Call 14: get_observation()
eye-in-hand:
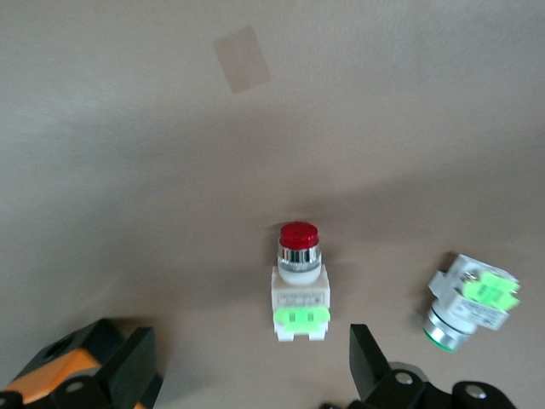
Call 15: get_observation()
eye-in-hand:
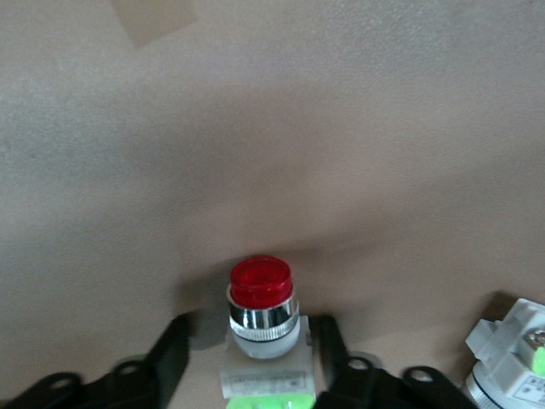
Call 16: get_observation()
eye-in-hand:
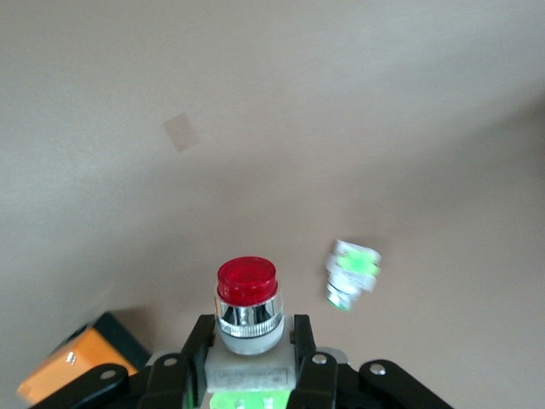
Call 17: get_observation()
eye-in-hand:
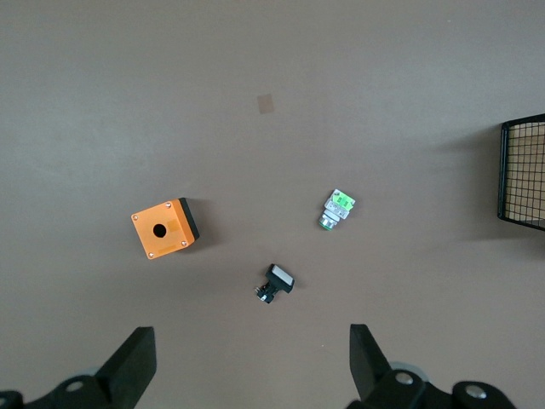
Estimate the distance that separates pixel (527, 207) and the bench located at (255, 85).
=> Estimated: 47.2 cm.
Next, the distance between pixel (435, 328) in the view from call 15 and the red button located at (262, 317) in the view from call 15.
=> ~8.9 cm
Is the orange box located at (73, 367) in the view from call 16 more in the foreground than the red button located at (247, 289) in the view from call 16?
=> no
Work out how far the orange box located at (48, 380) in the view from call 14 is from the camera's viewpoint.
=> 20.2 cm from the camera.
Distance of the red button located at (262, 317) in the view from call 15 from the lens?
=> Looks like 11.8 cm.
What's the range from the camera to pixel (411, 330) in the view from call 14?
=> It's roughly 24.9 cm from the lens.
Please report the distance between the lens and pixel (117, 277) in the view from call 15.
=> About 14.3 cm from the camera.
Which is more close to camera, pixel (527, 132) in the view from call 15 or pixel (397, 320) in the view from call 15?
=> Pixel (527, 132) in the view from call 15, it seems.
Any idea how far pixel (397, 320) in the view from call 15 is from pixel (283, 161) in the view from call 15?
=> Straight line: 9.2 cm.
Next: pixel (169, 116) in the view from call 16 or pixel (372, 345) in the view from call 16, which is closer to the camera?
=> Pretty sure it's pixel (169, 116) in the view from call 16.
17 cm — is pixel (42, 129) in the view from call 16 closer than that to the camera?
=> no
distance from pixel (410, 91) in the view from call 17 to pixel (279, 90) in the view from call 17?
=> I get 21.0 cm.
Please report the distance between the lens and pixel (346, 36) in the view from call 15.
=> 10.9 cm from the camera.
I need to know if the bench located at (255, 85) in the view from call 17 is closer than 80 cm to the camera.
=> yes
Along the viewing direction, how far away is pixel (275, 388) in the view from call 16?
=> That's 13.6 cm.
